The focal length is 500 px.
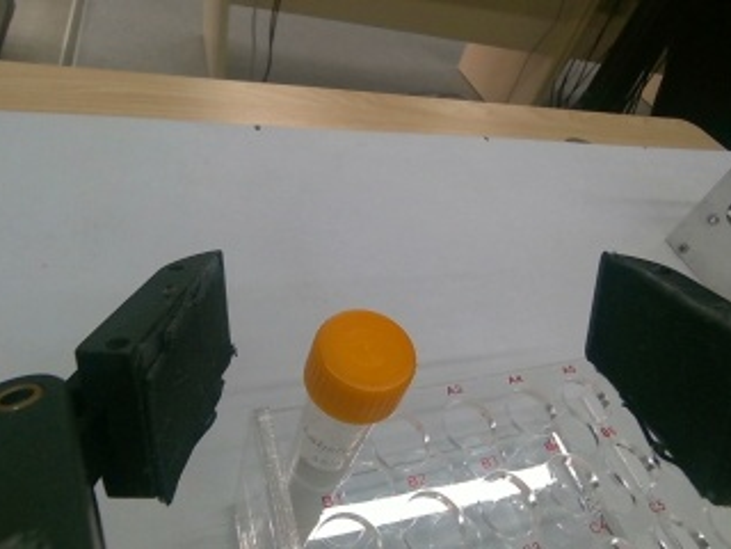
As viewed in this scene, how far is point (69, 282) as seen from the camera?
9.01 inches

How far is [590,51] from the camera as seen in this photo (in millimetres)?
1698

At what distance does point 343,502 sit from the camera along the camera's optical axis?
12.5cm

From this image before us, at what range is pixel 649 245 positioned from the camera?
38.5cm

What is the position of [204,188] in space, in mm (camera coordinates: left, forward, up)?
(97, 297, 52)

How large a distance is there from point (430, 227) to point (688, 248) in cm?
20.8

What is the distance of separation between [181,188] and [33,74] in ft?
0.609

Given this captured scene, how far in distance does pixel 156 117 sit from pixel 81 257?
168mm

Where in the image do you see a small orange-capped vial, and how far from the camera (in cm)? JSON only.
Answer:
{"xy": [352, 396], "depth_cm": 9.0}

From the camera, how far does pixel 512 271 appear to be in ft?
1.052

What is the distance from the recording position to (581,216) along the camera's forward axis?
388mm

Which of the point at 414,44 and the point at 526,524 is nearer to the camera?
the point at 526,524

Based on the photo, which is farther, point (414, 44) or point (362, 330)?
point (414, 44)

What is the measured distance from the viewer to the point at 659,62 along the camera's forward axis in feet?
4.604

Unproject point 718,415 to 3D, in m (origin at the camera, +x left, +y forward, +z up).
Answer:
(-0.052, 0.073, -0.021)

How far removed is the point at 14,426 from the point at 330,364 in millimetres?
49

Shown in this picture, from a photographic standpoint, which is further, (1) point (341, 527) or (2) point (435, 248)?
(2) point (435, 248)

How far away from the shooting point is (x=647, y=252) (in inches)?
14.86
